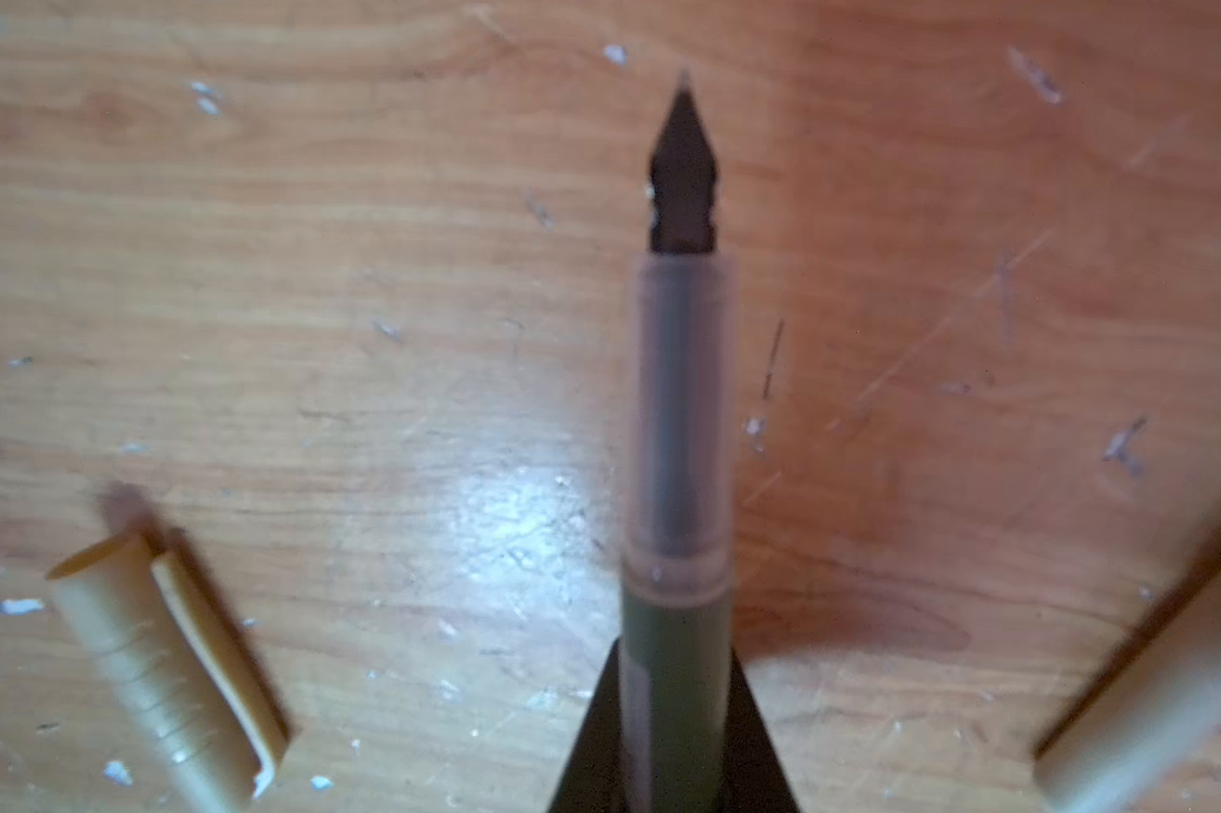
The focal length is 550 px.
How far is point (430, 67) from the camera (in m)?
0.072
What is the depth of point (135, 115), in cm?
7.9
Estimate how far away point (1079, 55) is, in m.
0.063
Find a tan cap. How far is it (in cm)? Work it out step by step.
Location: (168, 671)
Edges: (94, 545), (258, 793)
Span in pixels = √((258 − 94)² + (793 − 545)²) = 297 px
Physical span ≈ 5.6 cm
Depth = focal length × physical span ÷ span in pixels = 550 × 5.6 ÷ 297 = 10.4 cm
